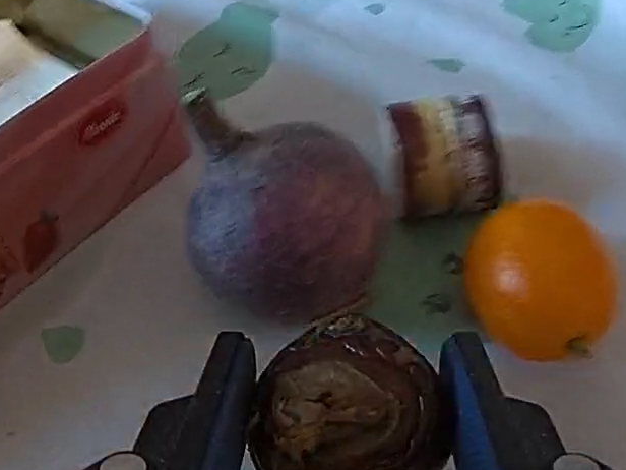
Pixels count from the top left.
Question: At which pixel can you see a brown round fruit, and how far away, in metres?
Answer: (349, 430), 0.098 meters

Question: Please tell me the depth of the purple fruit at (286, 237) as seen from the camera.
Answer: 0.131 meters.

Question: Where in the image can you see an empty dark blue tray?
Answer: I can't find the empty dark blue tray in this picture.

